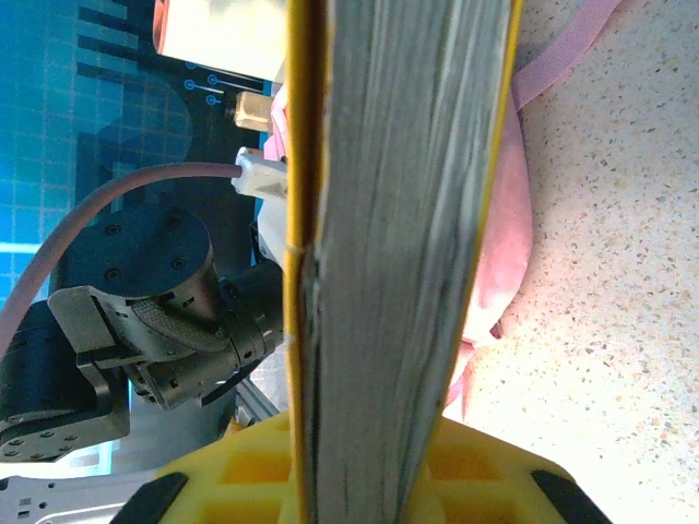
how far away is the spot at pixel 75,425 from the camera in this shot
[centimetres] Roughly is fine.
Roughly 22 cm.
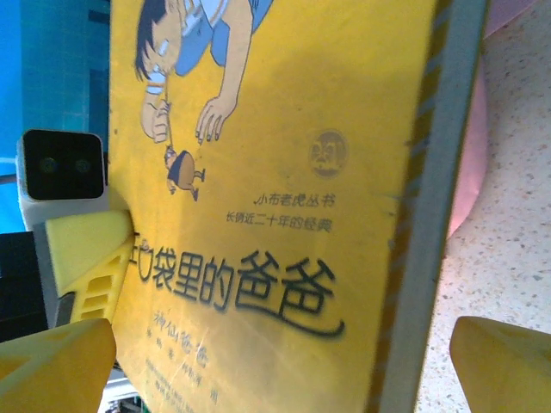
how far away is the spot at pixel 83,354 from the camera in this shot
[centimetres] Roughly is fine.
Roughly 8 cm.
